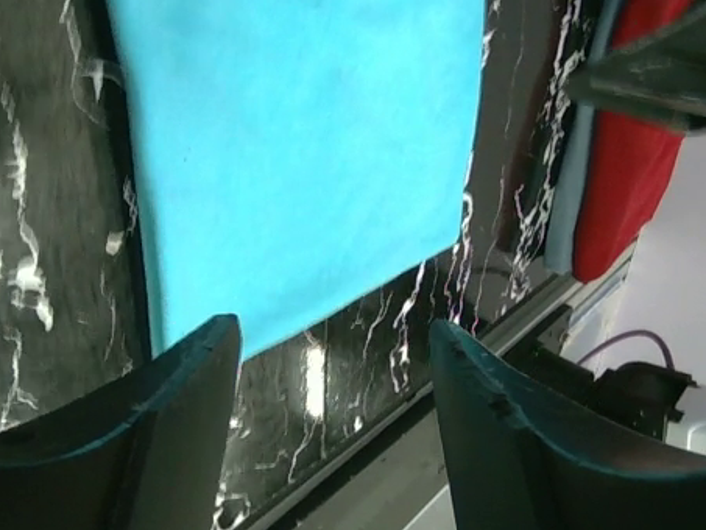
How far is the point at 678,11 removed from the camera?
45.1 cm

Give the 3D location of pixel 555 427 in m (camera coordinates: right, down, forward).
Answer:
(0.028, 0.022, 0.084)

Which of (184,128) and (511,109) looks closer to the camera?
(184,128)

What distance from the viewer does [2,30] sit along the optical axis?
0.537 feet

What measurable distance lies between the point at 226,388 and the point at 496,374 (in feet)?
0.22

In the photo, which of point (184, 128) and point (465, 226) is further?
point (465, 226)

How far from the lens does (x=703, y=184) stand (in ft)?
2.33

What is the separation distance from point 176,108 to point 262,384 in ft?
0.52

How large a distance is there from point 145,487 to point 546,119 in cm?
43.0

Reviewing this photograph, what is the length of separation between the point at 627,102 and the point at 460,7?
0.11m

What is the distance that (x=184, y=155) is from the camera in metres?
0.21

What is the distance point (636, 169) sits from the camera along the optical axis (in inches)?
19.29

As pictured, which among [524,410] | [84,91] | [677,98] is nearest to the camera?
[524,410]

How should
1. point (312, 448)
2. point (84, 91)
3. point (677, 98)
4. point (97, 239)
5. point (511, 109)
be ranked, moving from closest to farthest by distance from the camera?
1. point (84, 91)
2. point (97, 239)
3. point (677, 98)
4. point (312, 448)
5. point (511, 109)

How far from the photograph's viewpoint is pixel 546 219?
52.5 centimetres

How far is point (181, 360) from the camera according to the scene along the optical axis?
0.11 m

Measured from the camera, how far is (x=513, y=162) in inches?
17.20

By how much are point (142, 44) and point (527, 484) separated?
0.17 m

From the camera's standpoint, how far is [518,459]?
8.3 centimetres

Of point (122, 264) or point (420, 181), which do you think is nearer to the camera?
point (122, 264)

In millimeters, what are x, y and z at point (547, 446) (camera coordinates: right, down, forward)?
(24, 22, 75)

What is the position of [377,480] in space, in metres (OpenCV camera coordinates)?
(0.019, 0.162, 0.458)

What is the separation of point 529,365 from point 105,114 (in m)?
0.48
